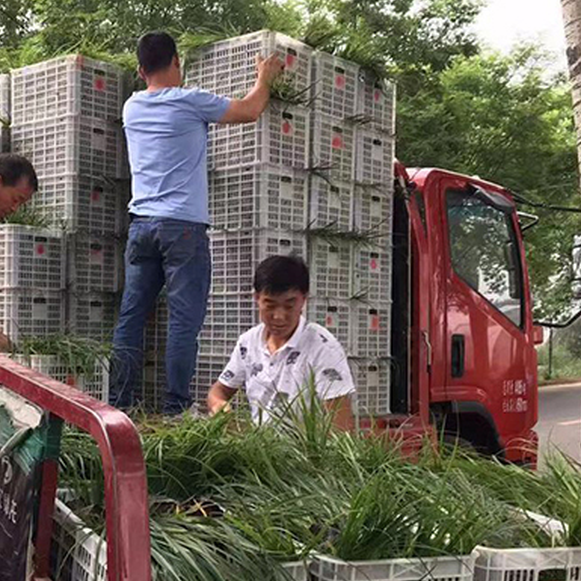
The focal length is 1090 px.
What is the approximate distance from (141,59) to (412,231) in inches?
89.7

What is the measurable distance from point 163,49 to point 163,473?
341 centimetres

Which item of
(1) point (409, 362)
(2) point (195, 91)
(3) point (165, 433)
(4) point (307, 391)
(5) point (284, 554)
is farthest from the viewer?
(1) point (409, 362)

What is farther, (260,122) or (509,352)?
(509,352)

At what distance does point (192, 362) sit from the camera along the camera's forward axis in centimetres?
573

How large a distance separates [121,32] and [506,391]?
9.87 metres

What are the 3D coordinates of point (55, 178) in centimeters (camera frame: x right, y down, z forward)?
(-146, -69, 666)

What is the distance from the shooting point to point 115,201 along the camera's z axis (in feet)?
22.5

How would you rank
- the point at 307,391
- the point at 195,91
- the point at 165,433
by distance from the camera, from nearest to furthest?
1. the point at 165,433
2. the point at 307,391
3. the point at 195,91

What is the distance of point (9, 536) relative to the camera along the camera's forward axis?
245cm

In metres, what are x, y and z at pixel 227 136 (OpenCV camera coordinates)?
(-0.38, -0.92, 6.51)

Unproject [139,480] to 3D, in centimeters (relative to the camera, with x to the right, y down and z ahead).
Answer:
(-27, 34, 195)

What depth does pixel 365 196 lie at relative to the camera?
698 cm

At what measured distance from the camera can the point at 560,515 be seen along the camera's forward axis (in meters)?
3.13

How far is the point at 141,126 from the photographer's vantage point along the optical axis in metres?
5.81

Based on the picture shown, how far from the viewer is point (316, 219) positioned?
6.56 metres

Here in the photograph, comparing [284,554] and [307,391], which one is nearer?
[284,554]

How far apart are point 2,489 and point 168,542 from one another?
1.58 feet

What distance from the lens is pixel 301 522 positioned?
2.60 meters

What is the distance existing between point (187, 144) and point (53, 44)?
962cm

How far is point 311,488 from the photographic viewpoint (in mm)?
2872

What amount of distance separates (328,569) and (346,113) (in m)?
4.75

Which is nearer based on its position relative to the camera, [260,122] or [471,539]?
[471,539]
